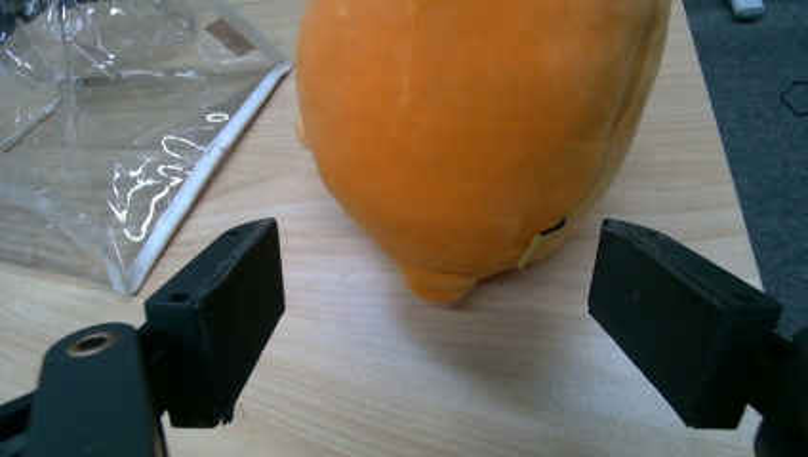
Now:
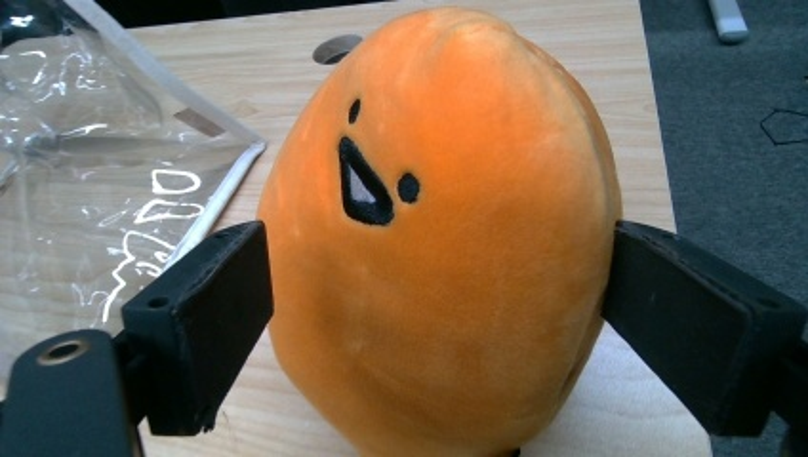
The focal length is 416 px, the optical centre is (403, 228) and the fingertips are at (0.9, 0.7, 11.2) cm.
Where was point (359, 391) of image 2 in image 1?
[407, 155]
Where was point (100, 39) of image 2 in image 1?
out of view
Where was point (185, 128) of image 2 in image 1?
[215, 44]
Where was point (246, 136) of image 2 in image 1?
[274, 56]
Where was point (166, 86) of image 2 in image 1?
[205, 3]
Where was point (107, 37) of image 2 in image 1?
out of view
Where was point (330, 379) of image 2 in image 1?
[377, 156]
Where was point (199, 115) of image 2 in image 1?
[229, 26]
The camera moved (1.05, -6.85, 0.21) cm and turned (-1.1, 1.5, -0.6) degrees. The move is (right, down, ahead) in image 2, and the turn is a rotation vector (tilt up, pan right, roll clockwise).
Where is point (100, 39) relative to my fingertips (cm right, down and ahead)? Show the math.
In image 1: out of view, so can't triangulate
Depth ≈ 24.6 cm
Right of the camera ≈ -18.2 cm
Down from the camera ≈ -11.3 cm
Offset = (right, down, depth) − fingertips = (-18.2, -11.3, 24.6) − (0.9, 0.7, 11.2) = (-19.1, -12.0, 13.4) cm
Between the fingers? no
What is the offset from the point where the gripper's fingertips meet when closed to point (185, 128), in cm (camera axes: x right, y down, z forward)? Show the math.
In image 1: (215, 44)
Lens distortion: small
Corrected for the turn = (215, 44) rotated by (1.1, -1.5, 0.6) degrees = (202, 30)
Parallax in y = 30 − 128 = -98 px
Pixels from centre = 30 − 228 = -198 px
Depth = (focal length × move down − pixels from centre × move ahead) ÷ parallax = (416 × (-6.85) − (-198) × 0.21) ÷ (-98) = (-2849.6 − (-41.58)) ÷ (-98) = -2808.02 ÷ (-98) = 28.7 cm
Right of the camera = (x − centre x) × depth ÷ focal length = (185 − 403) × 28.7 ÷ 416 = -15.0 cm
Down from the camera = (y − centre y) × depth ÷ focal length = (128 − 228) × 28.7 ÷ 416 = -6.9 cm
Offset = (right, down, depth) − fingertips = (-15.0, -6.9, 28.7) − (0.9, 0.7, 11.2) = (-15.9, -7.6, 17.5) cm
Between the fingers? no
